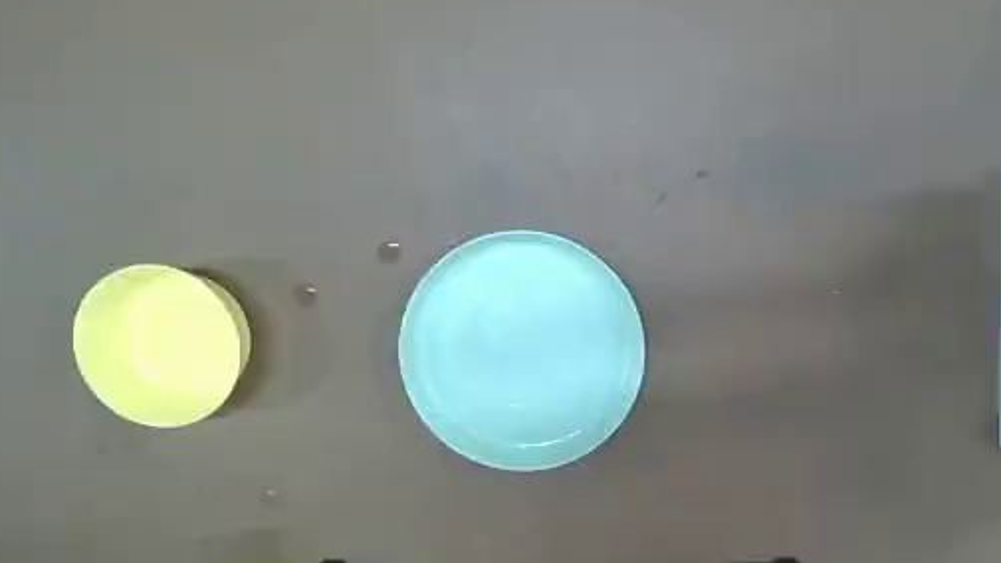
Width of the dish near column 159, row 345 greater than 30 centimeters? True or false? false
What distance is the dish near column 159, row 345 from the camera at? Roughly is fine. roughly 58 centimeters
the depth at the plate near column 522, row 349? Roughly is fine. roughly 59 centimeters
